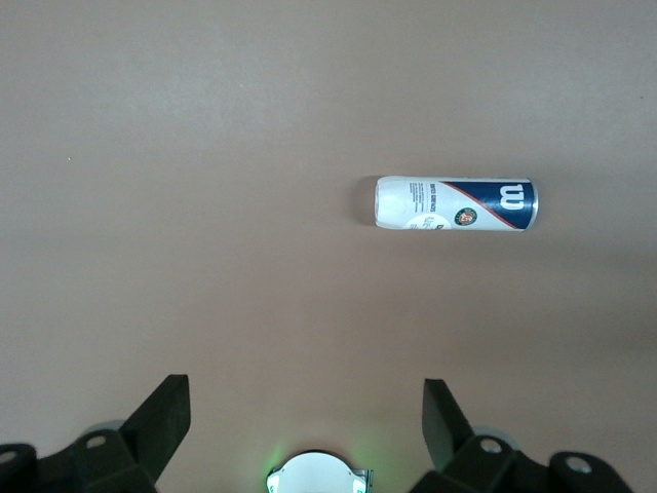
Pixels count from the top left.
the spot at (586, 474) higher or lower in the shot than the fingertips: Lower.
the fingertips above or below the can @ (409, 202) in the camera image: Below.
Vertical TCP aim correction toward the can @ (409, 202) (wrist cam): Up.
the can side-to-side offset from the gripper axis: Right 11.3 centimeters.
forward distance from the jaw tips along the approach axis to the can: 37.8 centimeters.
